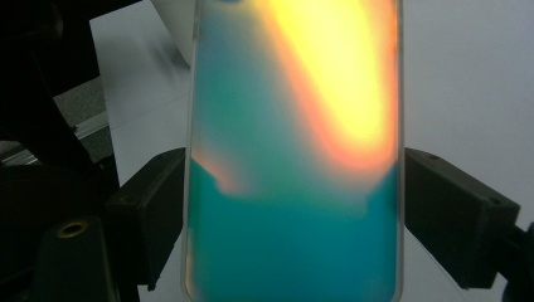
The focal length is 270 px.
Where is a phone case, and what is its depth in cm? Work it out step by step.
Location: (294, 212)
Opposite edges: (188, 151), (401, 151)
Apparent size = 401 - 188 = 213 px
Real size ≈ 6.3 cm
Distance = focal length · real size / apparent size = 270 · 6.3 / 213 = 8.0 cm
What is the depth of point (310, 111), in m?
0.08
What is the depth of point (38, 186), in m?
0.27
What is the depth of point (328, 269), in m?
0.08
